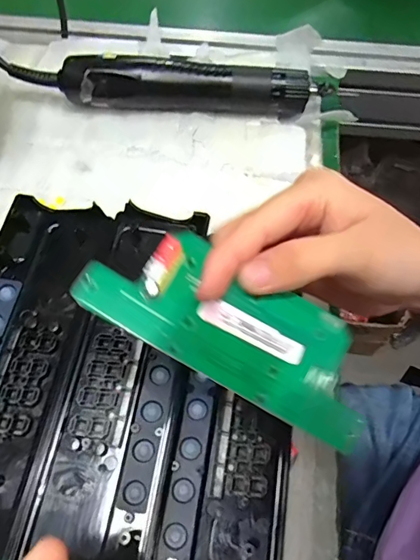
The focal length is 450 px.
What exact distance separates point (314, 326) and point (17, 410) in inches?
7.02

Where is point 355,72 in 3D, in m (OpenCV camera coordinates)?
(0.136, -0.194, 0.422)

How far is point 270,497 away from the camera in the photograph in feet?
0.797

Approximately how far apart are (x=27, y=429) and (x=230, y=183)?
223 millimetres

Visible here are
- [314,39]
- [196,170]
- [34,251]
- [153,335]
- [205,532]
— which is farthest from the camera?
[314,39]

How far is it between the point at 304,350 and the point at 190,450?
3.79 inches

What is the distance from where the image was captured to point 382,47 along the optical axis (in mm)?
423

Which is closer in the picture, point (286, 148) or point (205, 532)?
point (205, 532)

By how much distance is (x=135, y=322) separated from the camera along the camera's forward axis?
0.193 metres

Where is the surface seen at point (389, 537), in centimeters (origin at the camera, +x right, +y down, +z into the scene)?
(14.9, 21.3, 37.0)

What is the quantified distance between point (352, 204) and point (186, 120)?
209mm

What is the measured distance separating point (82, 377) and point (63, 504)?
69mm

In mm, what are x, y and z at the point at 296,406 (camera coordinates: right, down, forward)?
(38, 55, 195)

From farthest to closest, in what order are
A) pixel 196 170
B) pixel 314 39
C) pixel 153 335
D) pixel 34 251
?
pixel 314 39 → pixel 196 170 → pixel 34 251 → pixel 153 335

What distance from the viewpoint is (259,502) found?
0.795ft

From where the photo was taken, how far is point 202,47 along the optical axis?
41.9 centimetres

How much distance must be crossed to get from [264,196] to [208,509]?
222 mm

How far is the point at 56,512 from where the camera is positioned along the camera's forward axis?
239 millimetres

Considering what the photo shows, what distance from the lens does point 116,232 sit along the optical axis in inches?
12.61

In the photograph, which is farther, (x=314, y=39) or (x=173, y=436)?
(x=314, y=39)

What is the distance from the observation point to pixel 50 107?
0.379 metres

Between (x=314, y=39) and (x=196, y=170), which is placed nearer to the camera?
(x=196, y=170)

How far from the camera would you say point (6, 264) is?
302mm
